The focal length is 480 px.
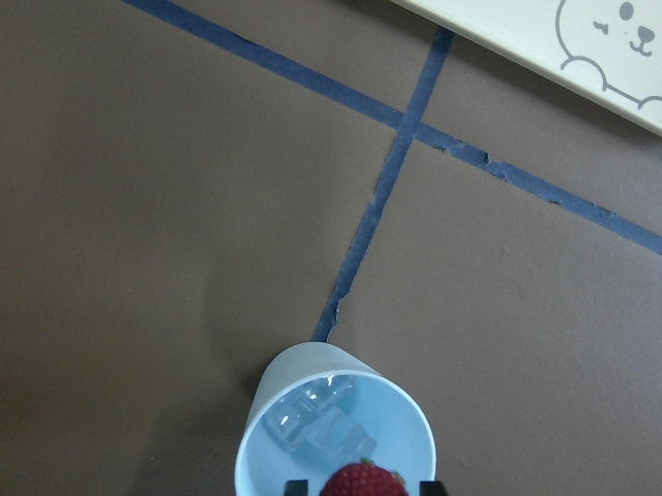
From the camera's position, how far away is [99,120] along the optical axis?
23.7 centimetres

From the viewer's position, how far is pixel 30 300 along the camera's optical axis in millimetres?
238

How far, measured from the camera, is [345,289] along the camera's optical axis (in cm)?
26.2

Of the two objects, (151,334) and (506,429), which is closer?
(151,334)

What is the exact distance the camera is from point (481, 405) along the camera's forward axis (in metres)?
0.279

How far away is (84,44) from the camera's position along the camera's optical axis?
0.234 m

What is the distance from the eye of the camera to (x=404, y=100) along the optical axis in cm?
26.0

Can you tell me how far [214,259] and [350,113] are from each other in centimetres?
10.5

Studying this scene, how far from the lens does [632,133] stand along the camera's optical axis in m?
0.282

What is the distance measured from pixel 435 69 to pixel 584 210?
0.119 meters

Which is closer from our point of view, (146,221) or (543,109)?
(146,221)

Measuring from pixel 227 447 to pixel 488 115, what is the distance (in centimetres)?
23.1

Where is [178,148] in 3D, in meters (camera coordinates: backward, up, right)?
(-0.244, 0.052, -0.078)

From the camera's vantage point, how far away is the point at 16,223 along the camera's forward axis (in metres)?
0.235

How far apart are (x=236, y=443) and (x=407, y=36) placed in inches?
9.32

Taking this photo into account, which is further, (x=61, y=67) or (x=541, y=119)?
(x=541, y=119)

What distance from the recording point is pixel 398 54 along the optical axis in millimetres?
258

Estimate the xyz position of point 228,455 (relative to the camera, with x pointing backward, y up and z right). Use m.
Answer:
(-0.257, -0.110, -0.055)

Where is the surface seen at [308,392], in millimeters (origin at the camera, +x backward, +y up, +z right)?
(-255, -75, -12)

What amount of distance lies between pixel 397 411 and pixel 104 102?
0.203 m

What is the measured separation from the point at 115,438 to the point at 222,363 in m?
0.066
